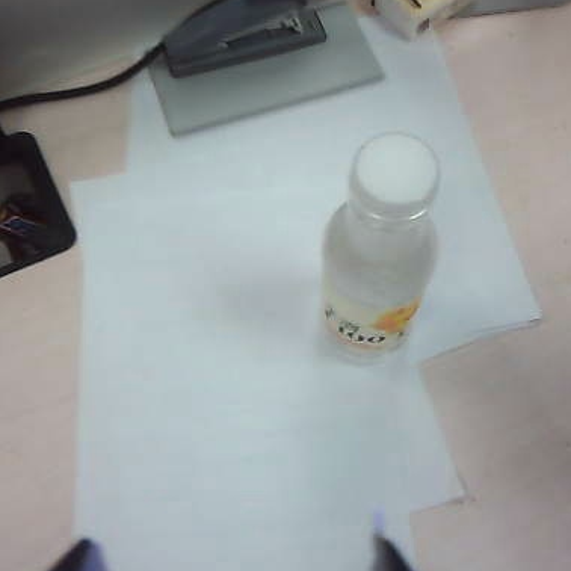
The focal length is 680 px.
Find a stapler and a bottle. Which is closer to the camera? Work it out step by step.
Stapler: pixel (266, 21), depth ≈ 54.9 cm
Bottle: pixel (381, 234), depth ≈ 32.2 cm
Comparison: 32.2 < 54.9
Closer: bottle
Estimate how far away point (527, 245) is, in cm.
51.3
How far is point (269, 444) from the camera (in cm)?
45.1
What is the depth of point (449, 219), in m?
0.52
